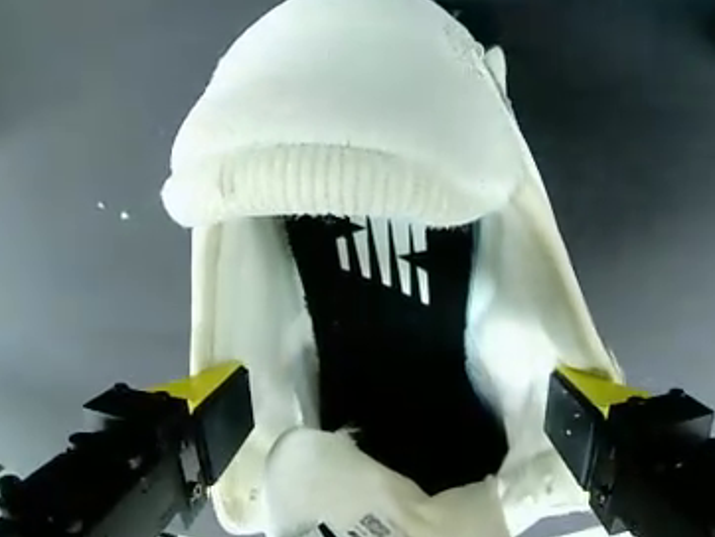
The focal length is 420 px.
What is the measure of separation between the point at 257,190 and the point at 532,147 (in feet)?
0.391

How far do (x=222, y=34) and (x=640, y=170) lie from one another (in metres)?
0.183

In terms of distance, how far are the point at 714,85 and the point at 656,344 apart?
0.145 metres

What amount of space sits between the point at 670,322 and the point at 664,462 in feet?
0.575

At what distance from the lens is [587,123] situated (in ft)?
0.464

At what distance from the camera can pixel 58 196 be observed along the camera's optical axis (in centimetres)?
17.5

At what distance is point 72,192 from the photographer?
173 millimetres

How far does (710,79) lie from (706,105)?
13mm

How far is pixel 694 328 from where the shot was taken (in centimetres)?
18.6

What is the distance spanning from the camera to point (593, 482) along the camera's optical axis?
0.072 m

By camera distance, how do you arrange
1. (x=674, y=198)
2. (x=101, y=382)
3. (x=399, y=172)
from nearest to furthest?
(x=399, y=172) < (x=674, y=198) < (x=101, y=382)

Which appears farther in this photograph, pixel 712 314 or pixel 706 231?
pixel 712 314

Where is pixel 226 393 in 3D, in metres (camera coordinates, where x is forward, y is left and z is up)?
(0.092, 0.031, -0.030)

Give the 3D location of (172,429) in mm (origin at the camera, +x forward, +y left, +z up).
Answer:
(70, 36, -31)

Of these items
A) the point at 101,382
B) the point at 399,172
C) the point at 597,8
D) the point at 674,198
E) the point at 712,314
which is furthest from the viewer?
the point at 101,382

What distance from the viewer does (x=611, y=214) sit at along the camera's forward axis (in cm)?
15.9

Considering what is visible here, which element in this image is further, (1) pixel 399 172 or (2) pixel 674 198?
(2) pixel 674 198

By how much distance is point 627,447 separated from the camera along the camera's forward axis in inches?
2.44

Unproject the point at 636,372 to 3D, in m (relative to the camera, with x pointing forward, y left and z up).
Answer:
(0.202, -0.161, -0.066)

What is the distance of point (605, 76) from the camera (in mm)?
131

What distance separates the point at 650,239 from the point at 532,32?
112 mm

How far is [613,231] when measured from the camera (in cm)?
16.2

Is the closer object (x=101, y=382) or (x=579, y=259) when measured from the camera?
(x=579, y=259)
